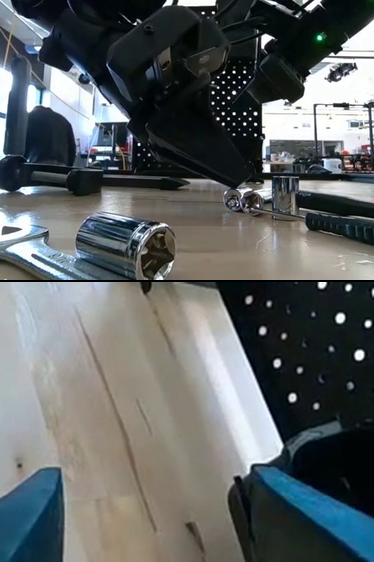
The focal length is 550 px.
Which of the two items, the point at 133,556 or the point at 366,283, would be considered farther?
the point at 366,283

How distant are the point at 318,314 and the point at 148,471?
144mm

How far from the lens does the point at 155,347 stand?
13.73 inches

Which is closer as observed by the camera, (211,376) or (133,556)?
(133,556)

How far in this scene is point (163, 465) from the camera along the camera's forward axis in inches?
12.01

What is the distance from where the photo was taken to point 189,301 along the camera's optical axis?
1.305 feet

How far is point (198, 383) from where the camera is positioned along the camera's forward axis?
36.1cm

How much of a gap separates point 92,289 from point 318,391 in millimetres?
151

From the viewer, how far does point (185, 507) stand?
303 millimetres

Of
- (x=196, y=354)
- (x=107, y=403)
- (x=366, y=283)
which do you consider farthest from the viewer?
(x=196, y=354)

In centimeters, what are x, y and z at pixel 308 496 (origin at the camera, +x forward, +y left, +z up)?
(9.3, -1.9, -1.2)

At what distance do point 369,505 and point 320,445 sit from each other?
0.095 metres

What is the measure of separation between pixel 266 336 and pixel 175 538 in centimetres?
15.6

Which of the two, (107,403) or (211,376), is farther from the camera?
(211,376)

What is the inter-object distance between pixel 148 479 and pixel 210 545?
0.049 metres

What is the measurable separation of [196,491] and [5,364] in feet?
0.414

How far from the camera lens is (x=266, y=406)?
0.400 meters

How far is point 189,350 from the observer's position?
370 millimetres

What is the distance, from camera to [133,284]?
364 mm

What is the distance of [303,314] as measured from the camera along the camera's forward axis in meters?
0.352

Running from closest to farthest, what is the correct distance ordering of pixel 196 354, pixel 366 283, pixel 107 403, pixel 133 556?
pixel 133 556, pixel 107 403, pixel 366 283, pixel 196 354

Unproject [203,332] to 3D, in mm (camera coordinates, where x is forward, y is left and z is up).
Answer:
(392, -10, 64)

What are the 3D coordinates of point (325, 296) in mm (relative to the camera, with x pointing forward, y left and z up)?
(341, -81, 76)
